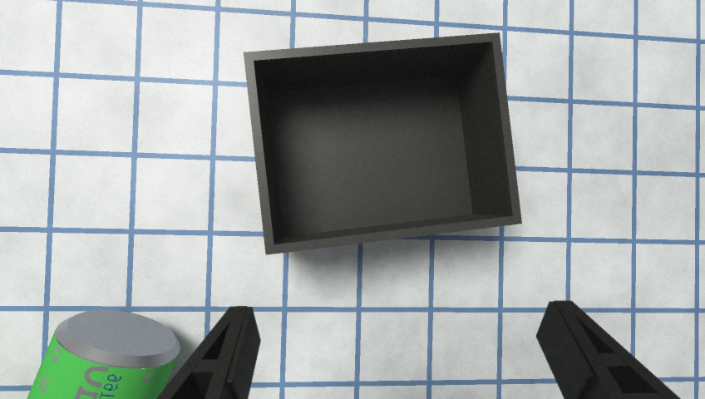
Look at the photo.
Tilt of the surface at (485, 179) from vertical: 0°
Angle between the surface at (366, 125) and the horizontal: 0°
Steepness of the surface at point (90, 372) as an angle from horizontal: 3°
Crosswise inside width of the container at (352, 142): 10 centimetres
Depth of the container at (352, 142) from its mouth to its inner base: 6 centimetres
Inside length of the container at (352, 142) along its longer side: 13 centimetres
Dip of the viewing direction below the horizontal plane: 85°
